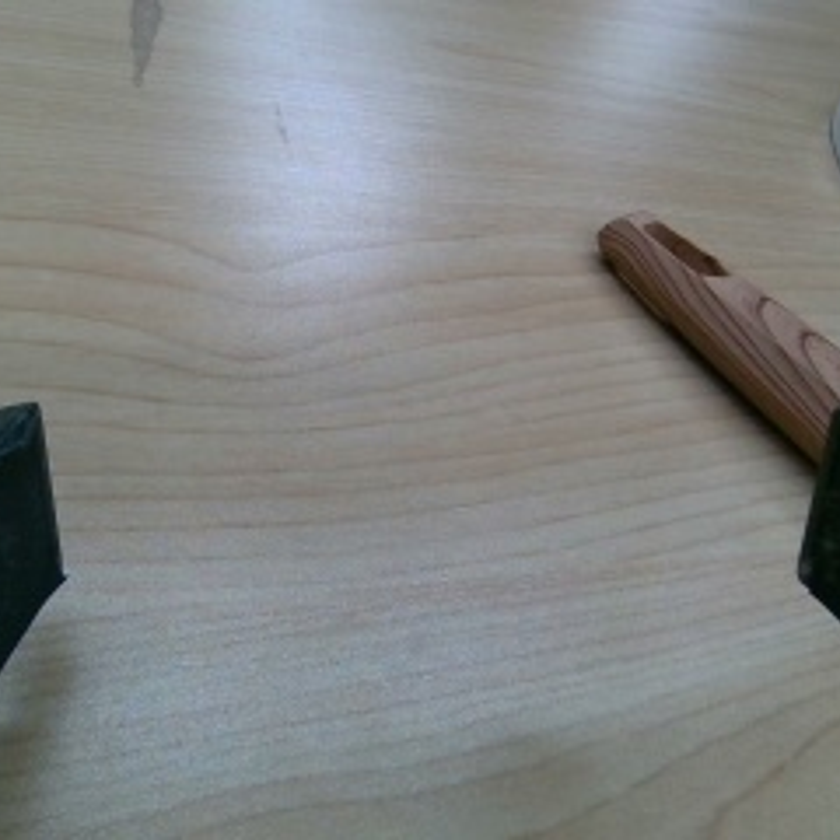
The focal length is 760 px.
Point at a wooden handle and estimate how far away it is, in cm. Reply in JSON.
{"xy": [789, 372], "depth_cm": 15.7}
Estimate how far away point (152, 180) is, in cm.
16.9
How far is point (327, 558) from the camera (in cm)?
12.3
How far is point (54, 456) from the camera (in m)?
0.124
